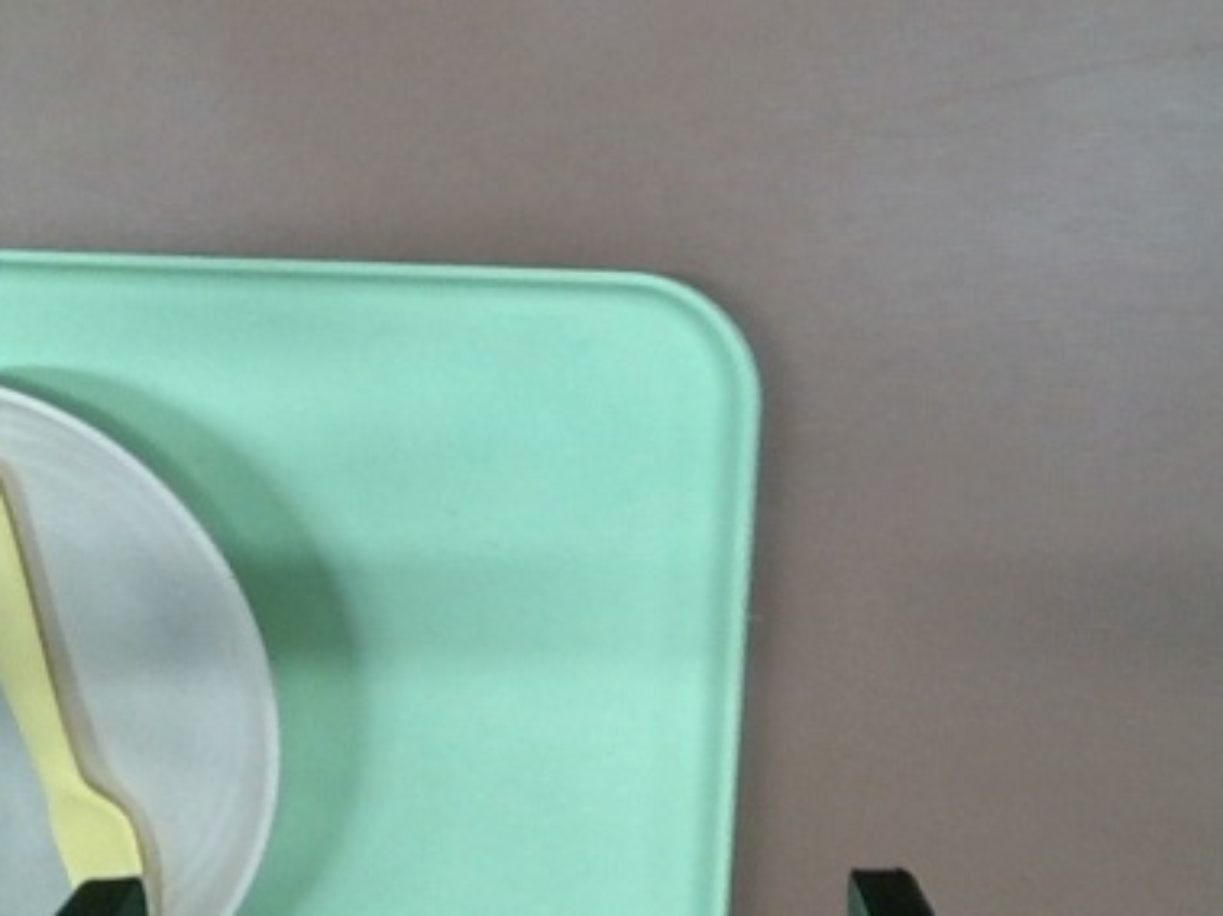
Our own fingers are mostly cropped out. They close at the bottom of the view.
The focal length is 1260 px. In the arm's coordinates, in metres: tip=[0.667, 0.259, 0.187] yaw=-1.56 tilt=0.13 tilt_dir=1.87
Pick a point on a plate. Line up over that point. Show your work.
Plate: at (153, 697)
Going straight down, the gripper lands at: (620, 558)
Offset right in the image ≈ -0.136 m
Offset up in the image ≈ -0.044 m
Image right, in the arm's axes = (cos(yaw), sin(yaw)) = (cos(-1.56), sin(-1.56)) = (0.011, -1.000)
Image up, in the arm's axes = (-sin(yaw), cos(yaw)) = (1.000, 0.011)
Move = offset right × image right + offset up × image up = -0.136 × (0.011, -1.000) + (-0.044) × (1.000, 0.011) = (-0.045, 0.136) m
New position = tip + move = (0.667, 0.259) + (-0.045, 0.136) = (0.622, 0.395) m
Distance to move = √((-0.045)² + 0.136²) = 0.143 m
Lined up already (within 0.02 m)? 0.143 ≥ 0.02, so no
